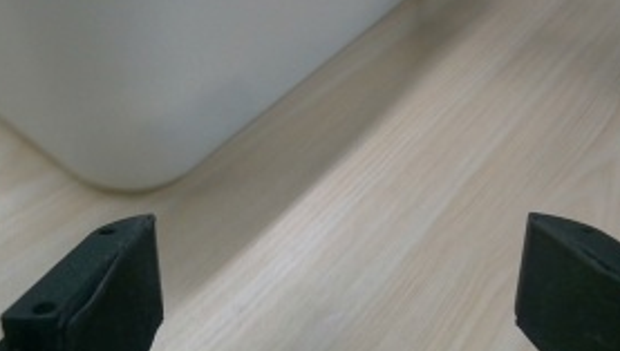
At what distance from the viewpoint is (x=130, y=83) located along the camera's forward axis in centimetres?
14.3

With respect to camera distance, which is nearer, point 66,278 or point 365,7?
point 66,278

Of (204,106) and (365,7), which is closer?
(204,106)

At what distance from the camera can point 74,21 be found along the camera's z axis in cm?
12.3

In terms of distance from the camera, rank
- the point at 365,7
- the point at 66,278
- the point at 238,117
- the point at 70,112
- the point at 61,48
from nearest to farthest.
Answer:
the point at 66,278, the point at 61,48, the point at 70,112, the point at 238,117, the point at 365,7

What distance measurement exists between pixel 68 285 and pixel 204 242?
11.3 cm

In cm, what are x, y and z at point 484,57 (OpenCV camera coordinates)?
(10.1, -6.9, 28.8)

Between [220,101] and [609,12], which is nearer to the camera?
[220,101]

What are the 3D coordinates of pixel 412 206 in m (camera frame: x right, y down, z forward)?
(0.044, 0.013, 0.207)

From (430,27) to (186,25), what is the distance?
0.653 ft

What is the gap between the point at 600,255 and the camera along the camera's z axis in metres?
0.076

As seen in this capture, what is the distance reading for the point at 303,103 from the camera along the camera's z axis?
9.32 inches

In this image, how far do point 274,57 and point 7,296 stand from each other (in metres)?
0.127

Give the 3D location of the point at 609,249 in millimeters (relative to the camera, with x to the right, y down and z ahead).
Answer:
(48, 12, 78)

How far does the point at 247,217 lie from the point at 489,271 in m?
0.098

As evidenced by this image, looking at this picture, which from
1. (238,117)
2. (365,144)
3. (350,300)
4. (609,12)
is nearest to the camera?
(350,300)

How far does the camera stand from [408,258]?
0.624ft

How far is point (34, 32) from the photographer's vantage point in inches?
5.07

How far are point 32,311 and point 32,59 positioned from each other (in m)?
0.102

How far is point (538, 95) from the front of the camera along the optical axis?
27.2cm

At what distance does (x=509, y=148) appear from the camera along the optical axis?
9.44 inches

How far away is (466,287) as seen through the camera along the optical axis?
0.186 m

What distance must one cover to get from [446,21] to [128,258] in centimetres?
27.5
